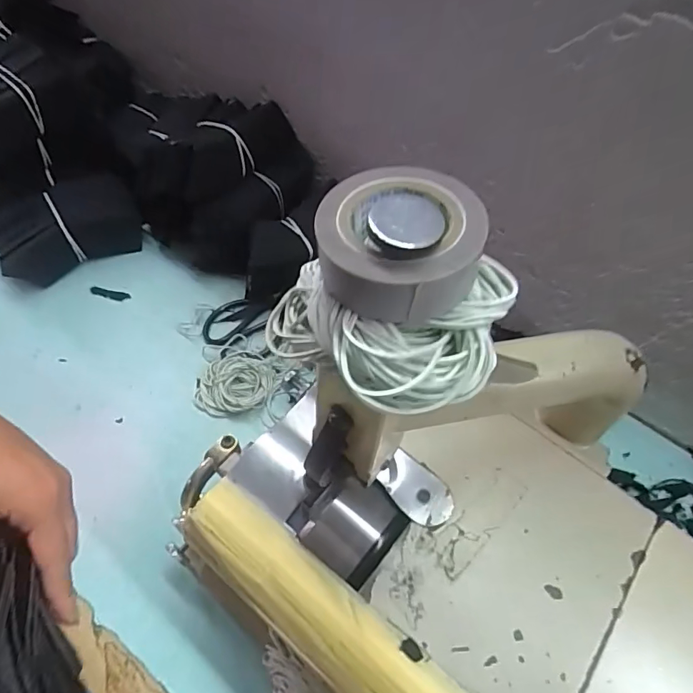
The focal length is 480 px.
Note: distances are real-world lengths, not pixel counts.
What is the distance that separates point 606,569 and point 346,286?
285 millimetres

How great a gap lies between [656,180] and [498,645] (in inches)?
14.16

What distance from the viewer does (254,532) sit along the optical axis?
31.4 centimetres

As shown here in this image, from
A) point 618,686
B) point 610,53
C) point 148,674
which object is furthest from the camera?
point 148,674

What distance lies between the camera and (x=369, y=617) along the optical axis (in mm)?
288

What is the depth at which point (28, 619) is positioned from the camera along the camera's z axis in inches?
9.66

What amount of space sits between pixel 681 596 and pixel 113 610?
1.417 ft

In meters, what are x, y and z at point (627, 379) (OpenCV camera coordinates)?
(0.164, 0.019, 0.278)

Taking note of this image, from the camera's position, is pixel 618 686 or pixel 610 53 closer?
pixel 618 686

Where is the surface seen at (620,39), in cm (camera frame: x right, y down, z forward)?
(18.7, -21.0, 32.6)

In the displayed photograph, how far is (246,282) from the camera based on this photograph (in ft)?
1.912

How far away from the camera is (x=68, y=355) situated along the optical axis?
1.757ft

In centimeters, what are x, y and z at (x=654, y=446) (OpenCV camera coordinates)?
(33.3, 10.8, 51.5)

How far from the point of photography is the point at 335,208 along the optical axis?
15.8cm

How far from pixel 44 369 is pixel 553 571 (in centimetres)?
53.2

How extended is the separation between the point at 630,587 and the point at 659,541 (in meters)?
0.041

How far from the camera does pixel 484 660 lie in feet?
0.917

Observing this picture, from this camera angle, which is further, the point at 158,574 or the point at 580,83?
the point at 158,574

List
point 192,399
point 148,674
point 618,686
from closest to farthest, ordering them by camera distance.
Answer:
point 618,686 → point 148,674 → point 192,399

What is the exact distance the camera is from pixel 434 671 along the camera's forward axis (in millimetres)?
275

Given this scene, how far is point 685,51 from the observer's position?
1.019 ft

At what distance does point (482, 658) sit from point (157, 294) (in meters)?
0.503

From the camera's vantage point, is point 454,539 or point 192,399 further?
point 192,399
